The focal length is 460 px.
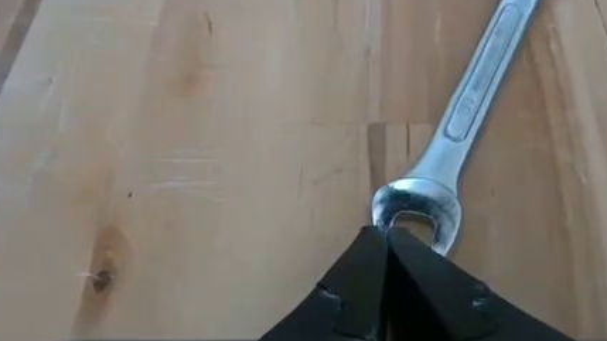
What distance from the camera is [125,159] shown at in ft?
0.448

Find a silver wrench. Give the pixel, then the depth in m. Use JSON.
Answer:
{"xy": [484, 75], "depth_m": 0.128}

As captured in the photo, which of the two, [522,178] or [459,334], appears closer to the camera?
[459,334]

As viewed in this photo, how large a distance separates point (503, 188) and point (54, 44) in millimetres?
151

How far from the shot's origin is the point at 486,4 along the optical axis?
14.1cm

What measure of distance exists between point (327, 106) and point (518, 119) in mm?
54

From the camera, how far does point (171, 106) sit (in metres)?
0.142

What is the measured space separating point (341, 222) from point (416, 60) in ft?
0.184

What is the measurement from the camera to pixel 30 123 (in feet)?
0.486

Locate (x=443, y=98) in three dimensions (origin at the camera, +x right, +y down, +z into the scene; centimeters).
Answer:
(4.0, -2.1, 12.8)

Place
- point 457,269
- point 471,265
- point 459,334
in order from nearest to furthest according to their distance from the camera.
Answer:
1. point 459,334
2. point 457,269
3. point 471,265

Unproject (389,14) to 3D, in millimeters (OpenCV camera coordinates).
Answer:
(28, -50, 145)

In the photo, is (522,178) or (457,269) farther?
(522,178)

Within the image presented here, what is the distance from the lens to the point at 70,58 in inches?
6.23

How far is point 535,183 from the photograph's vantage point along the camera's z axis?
113mm

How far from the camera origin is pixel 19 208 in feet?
0.442

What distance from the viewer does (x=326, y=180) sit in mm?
123

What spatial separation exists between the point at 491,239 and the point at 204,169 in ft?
0.258
